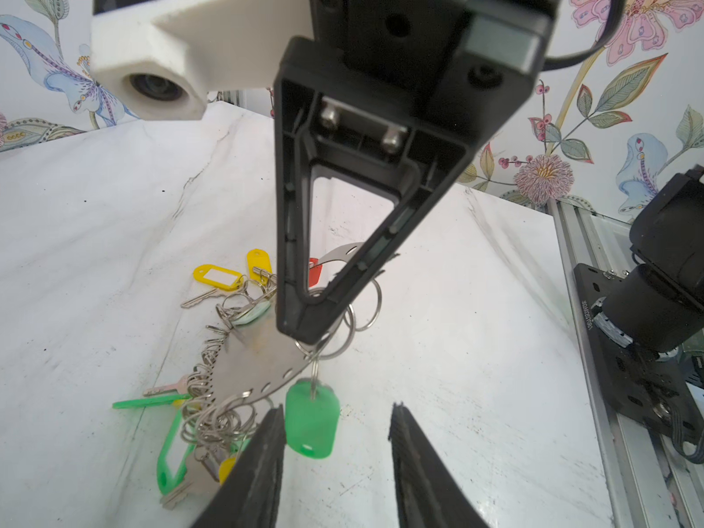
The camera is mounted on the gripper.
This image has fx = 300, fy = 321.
(1) What's the z-distance of the point at <680, 241> from the camera? No need to be exact.
Solution: Approximately 245 mm.
(2) For this image, determine the depth of the point at <344, 116>. No need to be exact.
Solution: Approximately 93 mm.
(3) dist the point at <344, 116> to the point at <680, 241>? No need to be exact.
Solution: Approximately 303 mm.
(4) How far from the point at <550, 325> is the point at <267, 426>? No need to be exact.
Solution: Approximately 324 mm.
(5) For the point at <550, 325> and the point at <90, 473>, which is farther from the camera?
Solution: The point at <550, 325>.
(6) How far is the point at <267, 426> from me, looking through this camera? No need to be exact.
Solution: Approximately 82 mm.
(7) For the log: distance between the point at <90, 473> and the point at <37, 286>? No need to be exact.
Solution: Approximately 165 mm.
